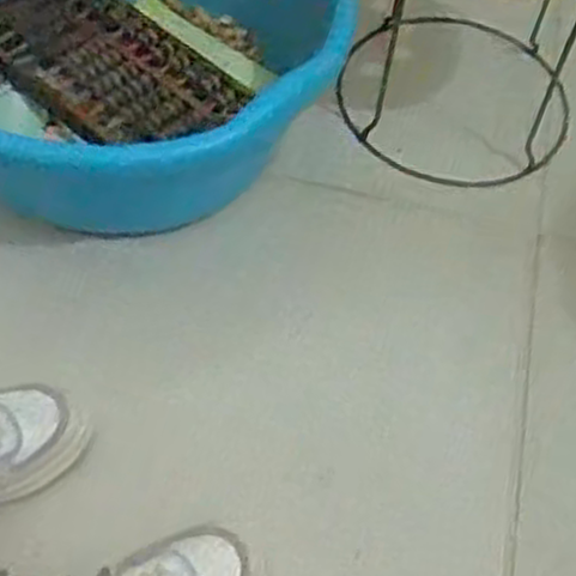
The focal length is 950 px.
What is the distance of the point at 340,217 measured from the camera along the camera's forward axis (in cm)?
104.8

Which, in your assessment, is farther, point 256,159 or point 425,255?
point 425,255

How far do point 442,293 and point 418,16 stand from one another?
37.1 centimetres

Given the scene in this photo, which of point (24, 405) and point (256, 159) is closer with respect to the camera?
point (24, 405)

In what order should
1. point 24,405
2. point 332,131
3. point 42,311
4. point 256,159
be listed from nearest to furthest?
point 24,405, point 256,159, point 42,311, point 332,131

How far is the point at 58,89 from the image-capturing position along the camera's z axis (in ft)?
3.333

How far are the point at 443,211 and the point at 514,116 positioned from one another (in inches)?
7.49

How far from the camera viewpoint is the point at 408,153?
46.00 inches

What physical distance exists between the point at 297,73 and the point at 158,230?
219mm

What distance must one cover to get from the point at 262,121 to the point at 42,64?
0.310m

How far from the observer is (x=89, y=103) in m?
1.014

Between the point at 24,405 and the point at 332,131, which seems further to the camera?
the point at 332,131

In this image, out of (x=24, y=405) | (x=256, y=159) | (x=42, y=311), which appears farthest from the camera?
(x=42, y=311)

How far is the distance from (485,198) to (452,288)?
0.389ft

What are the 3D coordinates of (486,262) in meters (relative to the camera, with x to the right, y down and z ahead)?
(0.216, -0.028, 1.030)

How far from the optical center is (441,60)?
3.854ft

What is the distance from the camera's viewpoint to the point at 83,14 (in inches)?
41.66

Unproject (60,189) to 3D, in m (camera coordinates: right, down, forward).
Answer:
(-0.232, -0.101, 0.967)

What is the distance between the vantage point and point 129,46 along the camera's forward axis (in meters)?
1.045

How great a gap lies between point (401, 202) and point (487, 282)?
13.0cm

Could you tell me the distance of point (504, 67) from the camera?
3.823 feet

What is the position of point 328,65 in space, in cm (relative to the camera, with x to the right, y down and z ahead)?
(3.9, -21.2, 89.2)

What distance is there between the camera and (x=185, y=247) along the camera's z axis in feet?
3.371
